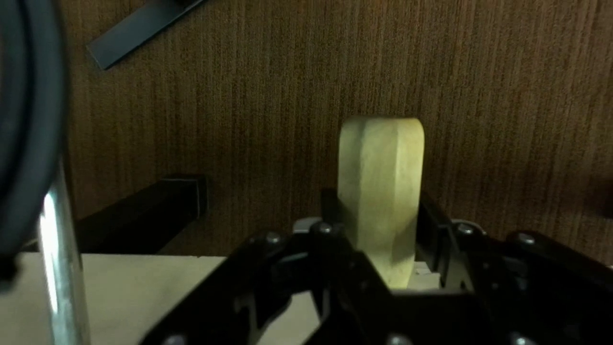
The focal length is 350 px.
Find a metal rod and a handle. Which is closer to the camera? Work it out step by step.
Metal rod: at (62, 268), depth ~ 16.0 cm
Handle: at (380, 168), depth ~ 13.1 cm
Depths: 13.1 < 16.0
Closer to the camera: handle
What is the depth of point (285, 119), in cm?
96.8
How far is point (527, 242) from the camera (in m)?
0.12
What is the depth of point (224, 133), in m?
0.98
